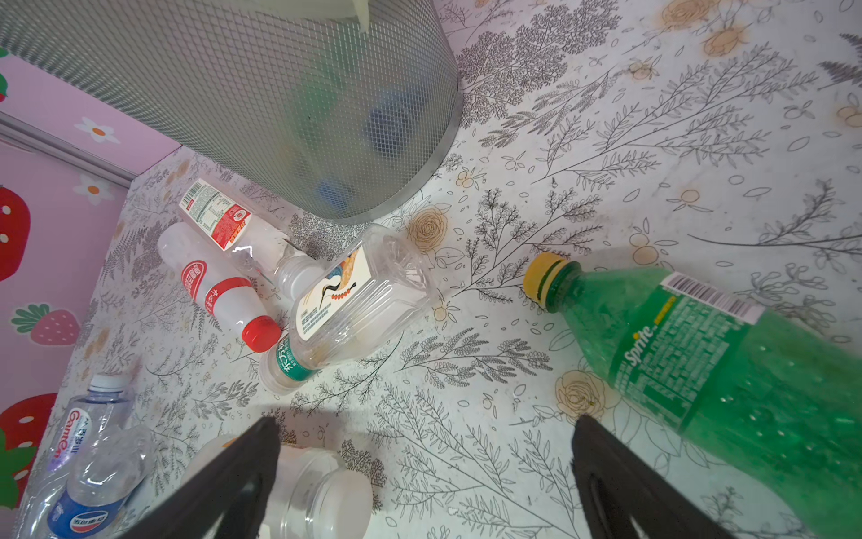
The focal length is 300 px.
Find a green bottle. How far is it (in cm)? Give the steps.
Pixel: (723, 373)
Edges: (675, 430), (763, 308)
Size in pixels = √((763 − 675)² + (430 − 308)²) = 150 px
Actual size ≈ 5.5 cm
Depth = focal length × actual size / size in pixels = 300 × 5.5 / 150 = 11.0 cm
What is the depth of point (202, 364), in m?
0.358
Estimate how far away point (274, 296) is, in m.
0.334
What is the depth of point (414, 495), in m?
0.204
